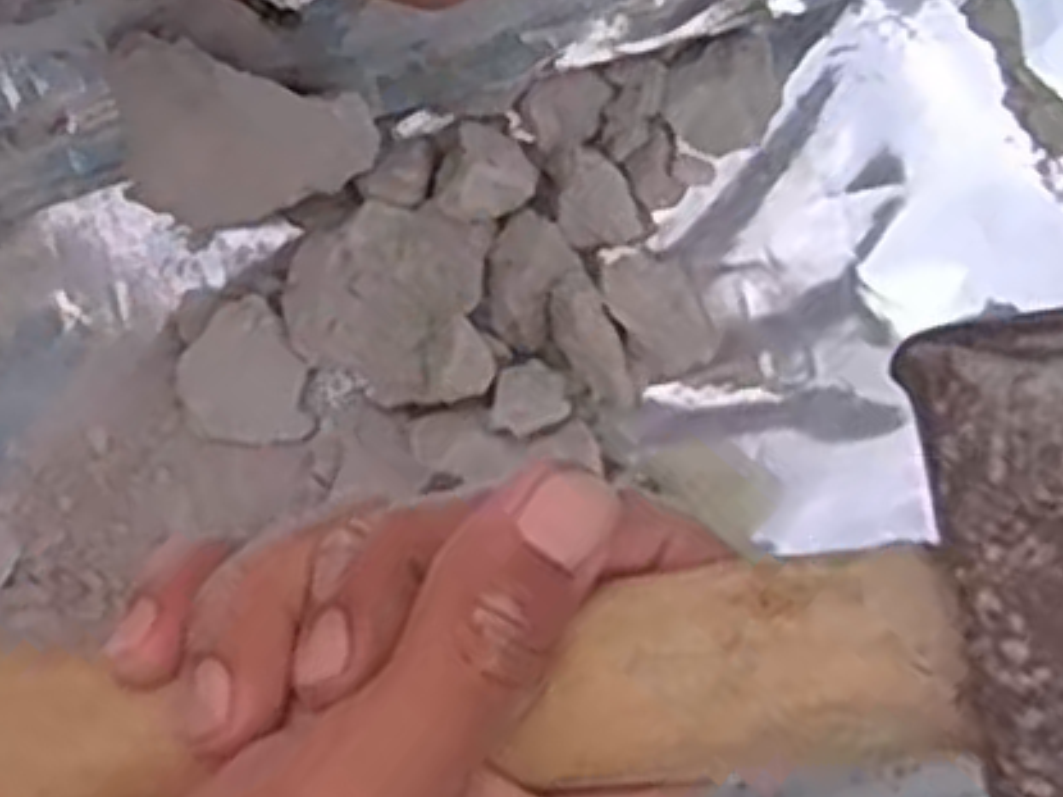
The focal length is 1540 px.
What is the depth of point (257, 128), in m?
0.48
